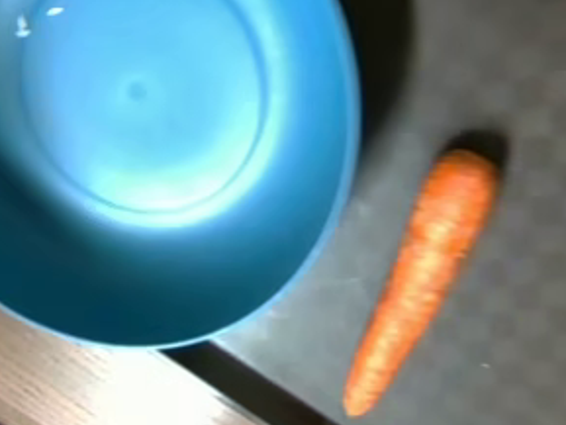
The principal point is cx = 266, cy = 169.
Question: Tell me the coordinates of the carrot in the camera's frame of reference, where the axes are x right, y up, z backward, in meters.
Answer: (0.073, -0.005, -0.239)

